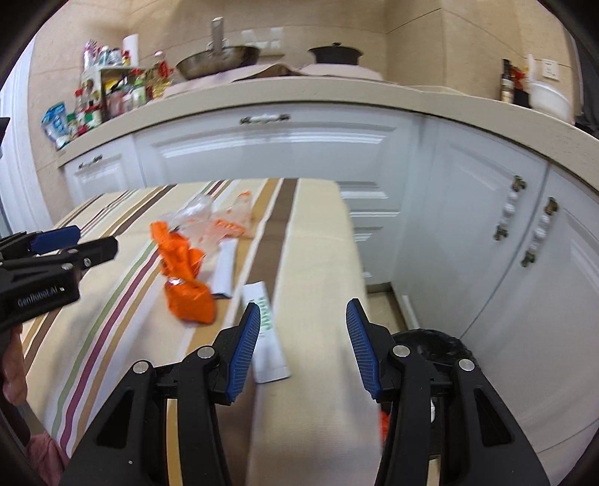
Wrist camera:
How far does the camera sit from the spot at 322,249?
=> 25.3 cm
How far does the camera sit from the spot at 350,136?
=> 52.6 cm
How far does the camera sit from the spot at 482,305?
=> 34.6 cm
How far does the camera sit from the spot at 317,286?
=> 20.8 cm
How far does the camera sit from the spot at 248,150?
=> 53.2 cm
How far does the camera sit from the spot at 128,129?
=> 43.1 cm
